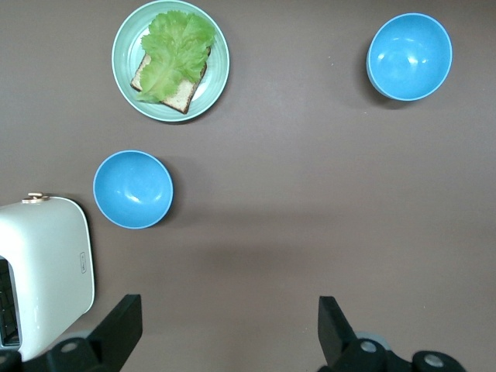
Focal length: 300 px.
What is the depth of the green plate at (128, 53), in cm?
50.3
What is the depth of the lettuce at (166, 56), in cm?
48.3
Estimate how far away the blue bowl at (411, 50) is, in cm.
46.6
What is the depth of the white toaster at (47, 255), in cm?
48.8
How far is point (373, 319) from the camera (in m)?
0.591
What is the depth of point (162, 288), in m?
0.583
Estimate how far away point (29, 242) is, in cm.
42.0
